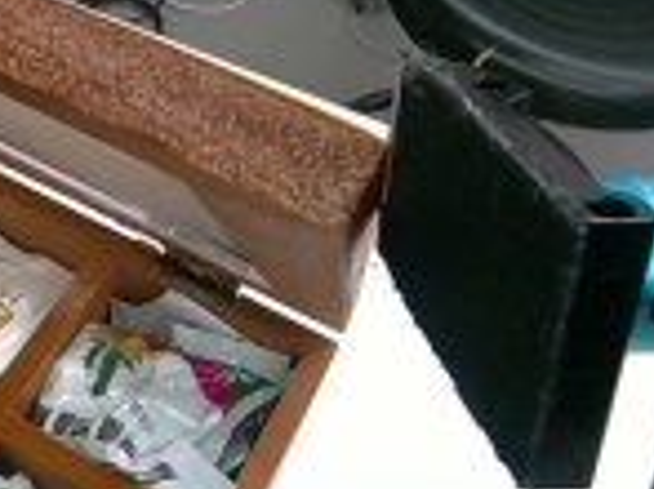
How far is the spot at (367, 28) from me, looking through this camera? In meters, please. It's 1.515 m away.
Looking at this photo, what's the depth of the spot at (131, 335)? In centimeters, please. Somewhere near 25.3 cm.
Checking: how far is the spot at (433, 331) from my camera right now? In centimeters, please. About 10.9 cm.
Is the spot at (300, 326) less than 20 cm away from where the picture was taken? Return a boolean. False
